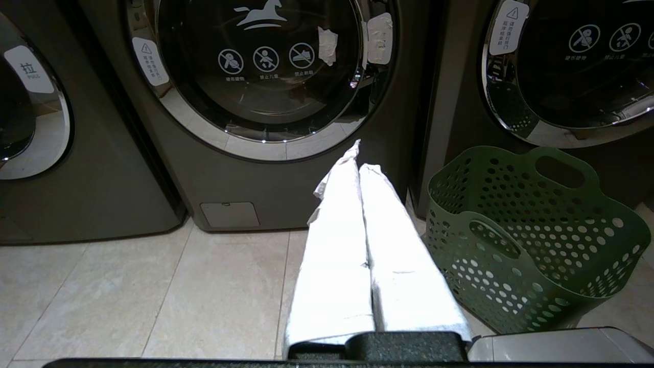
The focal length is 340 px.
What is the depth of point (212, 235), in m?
1.102
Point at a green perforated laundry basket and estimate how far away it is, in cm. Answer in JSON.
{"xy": [531, 235], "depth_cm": 85.4}
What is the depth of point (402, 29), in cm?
67.5
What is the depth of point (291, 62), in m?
0.716
